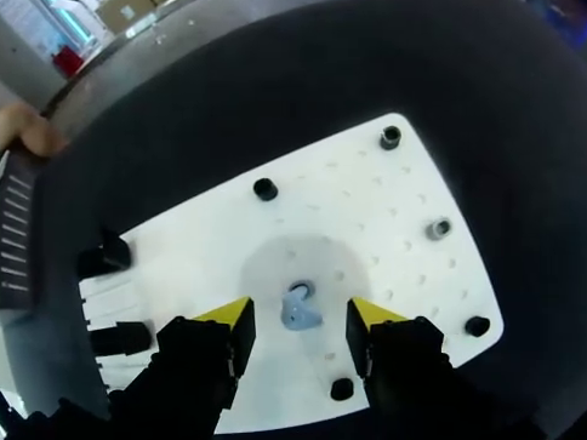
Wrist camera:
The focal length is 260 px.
**The spot at pixel 142,213 to the white board located at 352,200, how far? Answer in mm.**
155 mm

**How far from the camera would you say the spot at pixel 109,150 is? Answer in mm.**
209 mm

**Which is nearest the camera out of the spot at pixel 309,123 and the white board located at 352,200?**
The white board located at 352,200

**Need the closer of the spot at pixel 427,119 and the spot at pixel 142,213 to the camera.**
The spot at pixel 427,119

**How far away from the viewer does the spot at pixel 454,62 sit? Answer in mm.**
153 mm

**Does the spot at pixel 380,230 sit beyond the 60 mm mark from the camera? Yes or no?**
Yes

**Please report the distance between the lens and the spot at pixel 204,283. Answer in mm.**
147 mm

**Q: distance between the spot at pixel 204,283 and the spot at pixel 109,150? Answer in mm.**
184 mm

